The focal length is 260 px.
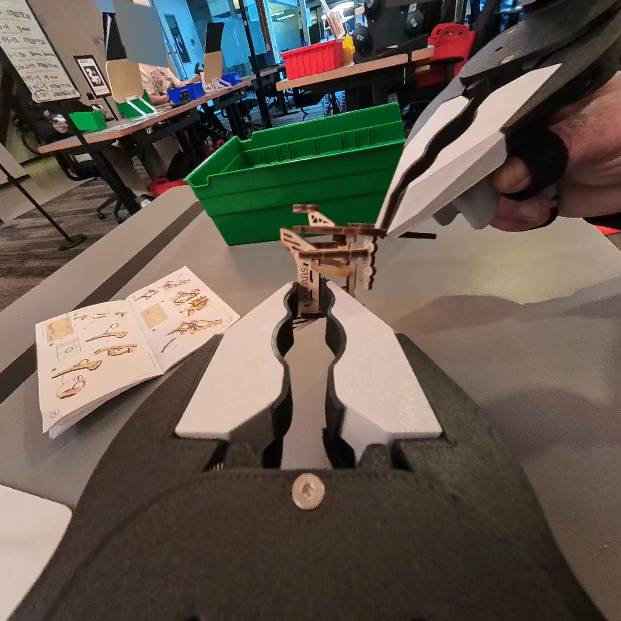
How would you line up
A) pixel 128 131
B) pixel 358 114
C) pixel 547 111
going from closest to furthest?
pixel 547 111 → pixel 358 114 → pixel 128 131

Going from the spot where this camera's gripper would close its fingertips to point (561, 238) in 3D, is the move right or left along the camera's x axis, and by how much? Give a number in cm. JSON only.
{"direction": "right", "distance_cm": 26.3}

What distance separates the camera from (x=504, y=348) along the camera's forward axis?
0.200 m

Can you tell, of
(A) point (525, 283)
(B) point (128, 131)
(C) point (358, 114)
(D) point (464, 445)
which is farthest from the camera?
(B) point (128, 131)

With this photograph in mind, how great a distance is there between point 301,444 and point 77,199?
4932 millimetres

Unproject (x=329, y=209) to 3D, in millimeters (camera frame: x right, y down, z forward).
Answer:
(25, -129, 333)

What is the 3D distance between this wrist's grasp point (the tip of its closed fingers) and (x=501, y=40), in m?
0.189

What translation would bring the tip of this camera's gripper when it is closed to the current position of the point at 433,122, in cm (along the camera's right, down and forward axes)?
(7.6, -10.1, 1.0)

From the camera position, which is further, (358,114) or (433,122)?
(358,114)

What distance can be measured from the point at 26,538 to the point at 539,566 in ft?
0.881

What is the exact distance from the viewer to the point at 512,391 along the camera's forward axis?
6.95 inches

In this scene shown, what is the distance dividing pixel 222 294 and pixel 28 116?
3176mm

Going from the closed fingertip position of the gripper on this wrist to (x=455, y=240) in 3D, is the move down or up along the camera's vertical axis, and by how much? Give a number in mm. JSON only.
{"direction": "up", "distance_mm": 66}

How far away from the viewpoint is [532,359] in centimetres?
18.9

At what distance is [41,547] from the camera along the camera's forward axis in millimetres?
160

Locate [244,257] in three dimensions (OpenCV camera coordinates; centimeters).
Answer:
(-9.3, -7.4, 36.4)

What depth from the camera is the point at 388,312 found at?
0.807ft

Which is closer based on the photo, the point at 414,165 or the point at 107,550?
the point at 107,550

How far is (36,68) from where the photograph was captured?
3.322 feet

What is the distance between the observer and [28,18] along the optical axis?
3.227ft

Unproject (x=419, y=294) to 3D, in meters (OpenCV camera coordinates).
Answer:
(0.106, -0.015, 0.255)

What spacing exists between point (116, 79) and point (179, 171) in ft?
2.182

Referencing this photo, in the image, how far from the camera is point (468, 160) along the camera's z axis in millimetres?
124

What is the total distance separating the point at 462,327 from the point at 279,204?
252 mm

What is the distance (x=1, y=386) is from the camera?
271 millimetres

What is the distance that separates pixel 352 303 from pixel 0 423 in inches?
13.43

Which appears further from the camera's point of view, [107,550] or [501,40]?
[501,40]
